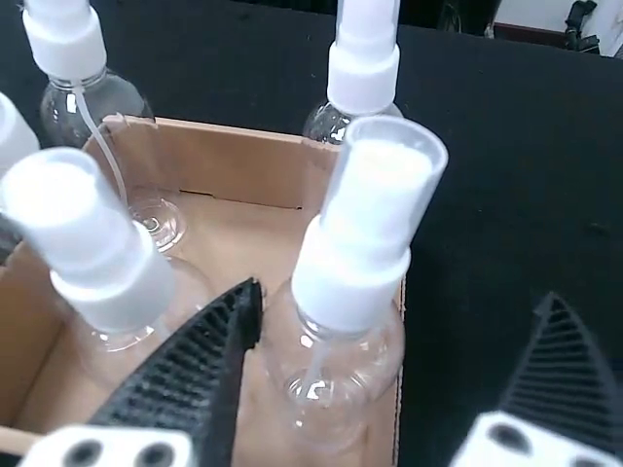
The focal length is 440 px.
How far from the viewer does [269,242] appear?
9.53 inches

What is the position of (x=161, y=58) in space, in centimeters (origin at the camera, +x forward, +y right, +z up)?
(31.9, -10.4, 12.2)

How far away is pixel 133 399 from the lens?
0.09m

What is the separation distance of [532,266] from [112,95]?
0.22m

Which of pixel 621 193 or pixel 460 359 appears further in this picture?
pixel 621 193

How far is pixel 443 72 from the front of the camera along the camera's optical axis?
32.3cm

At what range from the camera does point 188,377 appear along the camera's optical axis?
0.09 m

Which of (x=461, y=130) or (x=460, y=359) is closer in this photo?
(x=460, y=359)

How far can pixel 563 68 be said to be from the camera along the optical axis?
1.056 ft

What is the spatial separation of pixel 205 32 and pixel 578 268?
296 mm

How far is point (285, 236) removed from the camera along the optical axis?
0.24 metres

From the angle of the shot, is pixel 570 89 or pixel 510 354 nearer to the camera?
pixel 510 354

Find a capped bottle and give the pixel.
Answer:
(344, 321)

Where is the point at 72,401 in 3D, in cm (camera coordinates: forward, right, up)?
(20.0, -10.5, -7.8)

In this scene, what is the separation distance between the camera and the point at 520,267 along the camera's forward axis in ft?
0.77

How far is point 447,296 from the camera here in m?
0.22

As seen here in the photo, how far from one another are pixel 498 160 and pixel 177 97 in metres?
0.21

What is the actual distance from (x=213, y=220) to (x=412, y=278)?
114 millimetres
